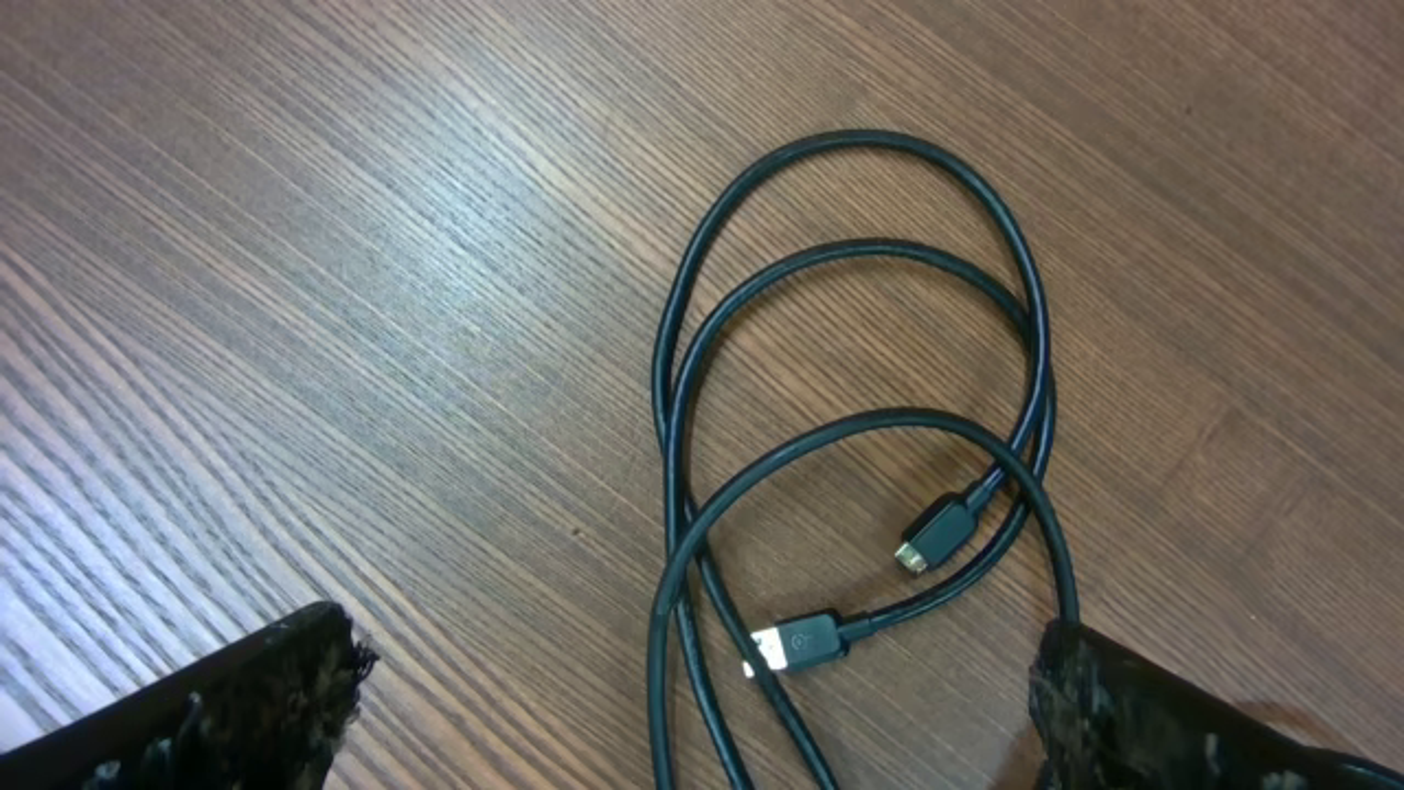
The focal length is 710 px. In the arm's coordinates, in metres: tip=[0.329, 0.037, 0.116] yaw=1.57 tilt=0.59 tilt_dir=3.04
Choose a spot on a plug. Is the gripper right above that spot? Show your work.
Plug: pixel (801, 644)
Where the gripper would land: (672, 559)
Gap right in the image ≈ 0.039 m
Gap up in the image ≈ -0.025 m
Image right, in the arm's axes = (cos(yaw), sin(yaw)) = (cos(1.57), sin(1.57)) = (0.001, 1.000)
Image up, in the arm's axes = (-sin(yaw), cos(yaw)) = (-1.000, 0.001)
Move = gap right × image right + gap up × image up = 0.039 × (0.001, 1.000) + (-0.025) × (-1.000, 0.001) = (0.025, 0.039) m
Goal = tip + move = (0.329, 0.037) + (0.025, 0.039) = (0.354, 0.076) m
Distance to move = √(0.025² + 0.039²) = 0.046 m
Lined up (within 0.02 m)? 0.046 ≥ 0.02, so no
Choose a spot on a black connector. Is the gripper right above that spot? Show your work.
Black connector: pixel (937, 534)
Where the gripper would land: (672, 559)
Gap right in the image ≈ 0.081 m
Gap up in the image ≈ 0.008 m
Image right, in the arm's axes = (cos(yaw), sin(yaw)) = (cos(1.57), sin(1.57)) = (0.001, 1.000)
Image up, in the arm's axes = (-sin(yaw), cos(yaw)) = (-1.000, 0.001)
Move = gap right × image right + gap up × image up = 0.081 × (0.001, 1.000) + 0.008 × (-1.000, 0.001) = (-0.008, 0.081) m
Goal = tip + move = (0.329, 0.037) + (-0.008, 0.081) = (0.321, 0.118) m
Distance to move = √((-0.008)² + 0.081²) = 0.081 m
Lined up (within 0.02 m)? 0.081 ≥ 0.02, so no
